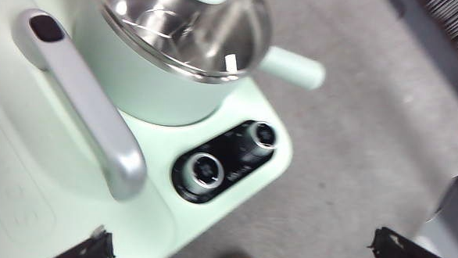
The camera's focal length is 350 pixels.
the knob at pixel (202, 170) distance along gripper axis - 0.18 m
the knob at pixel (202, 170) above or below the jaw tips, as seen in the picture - above
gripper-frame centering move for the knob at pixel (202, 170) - left 0.04 m, then down 0.05 m
